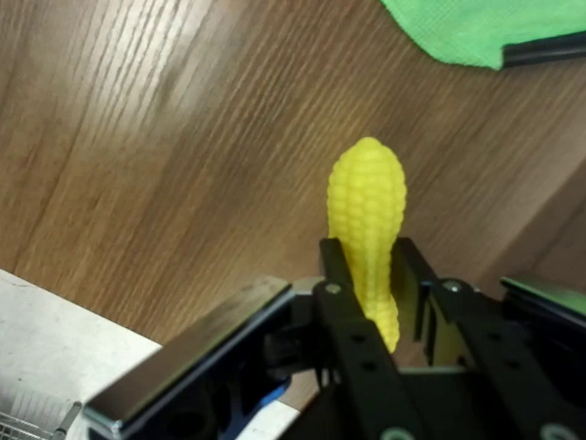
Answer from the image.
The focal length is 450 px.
which of the cob and the spot at (x=482, y=231) does the camera see from farther away
the spot at (x=482, y=231)
Give me the depth of the spot at (x=526, y=188). No need to be exact. Spell it out.
two hundred twenty-eight millimetres
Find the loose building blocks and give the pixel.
no loose building blocks in this image
Say the depth of the table at (x=150, y=183). No need to be exact. Spell it out.
two hundred thirty-seven millimetres
